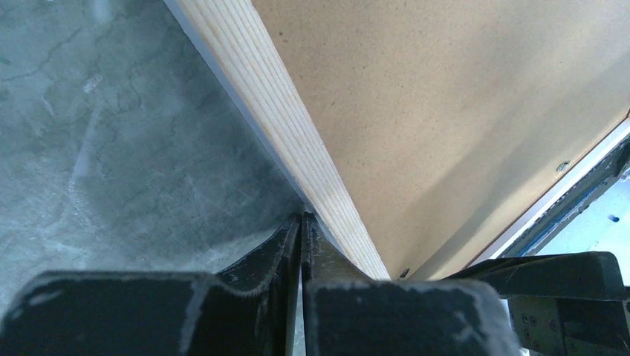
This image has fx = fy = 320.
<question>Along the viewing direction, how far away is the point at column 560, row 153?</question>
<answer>28.6 cm.</answer>
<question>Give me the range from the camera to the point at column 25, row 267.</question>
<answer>9.7 cm.</answer>
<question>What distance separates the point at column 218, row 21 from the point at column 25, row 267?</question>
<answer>9.4 cm.</answer>
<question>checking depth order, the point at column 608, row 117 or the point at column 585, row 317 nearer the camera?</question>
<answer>The point at column 585, row 317.</answer>
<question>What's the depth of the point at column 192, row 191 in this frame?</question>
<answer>11.5 cm.</answer>
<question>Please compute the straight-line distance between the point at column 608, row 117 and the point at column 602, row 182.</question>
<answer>21.6 cm.</answer>
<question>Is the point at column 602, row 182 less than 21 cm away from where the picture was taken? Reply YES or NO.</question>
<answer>NO.</answer>
